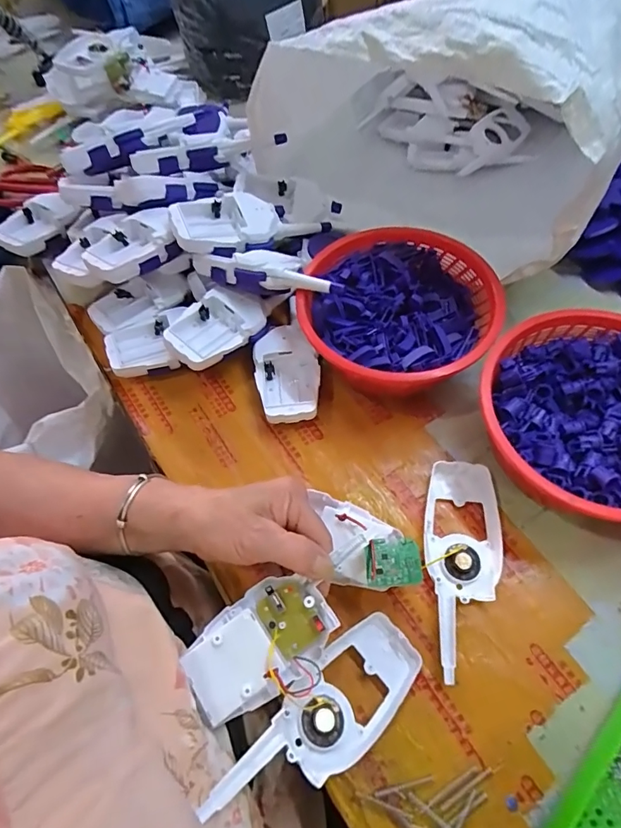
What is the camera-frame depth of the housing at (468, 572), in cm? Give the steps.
Edge pixels: (454, 461), (454, 684)
Actual span across the line of sight ~ 17.9 cm
Apparent span = 684 - 461 = 223 px
Focal length ~ 460 px
Distance from the camera = focal length * actual span / apparent span = 460 * 17.9 / 223 = 36.9 cm
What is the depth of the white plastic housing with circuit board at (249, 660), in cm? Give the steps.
Edge pixels: (198, 707), (320, 592)
Actual span across the line of sight ~ 11.3 cm
Apparent span = sqrt((320 - 198)**2 + (707 - 592)**2) = 168 px
Distance from the camera = focal length * actual span / apparent span = 460 * 11.3 / 168 = 30.9 cm
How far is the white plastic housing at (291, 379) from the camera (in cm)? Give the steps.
Edge pixels: (286, 325), (286, 423)
Actual span across the line of sight ~ 9.8 cm
Apparent span = 423 - 325 = 98 px
Distance from the camera = focal length * actual span / apparent span = 460 * 9.8 / 98 = 46.0 cm
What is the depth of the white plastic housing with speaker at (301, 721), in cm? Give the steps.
Edge pixels: (375, 613), (205, 820)
Actual span across the line of sight ~ 17.3 cm
Apparent span = sqrt((375 - 205)**2 + (820 - 613)**2) = 268 px
Distance from the camera = focal length * actual span / apparent span = 460 * 17.3 / 268 = 29.7 cm
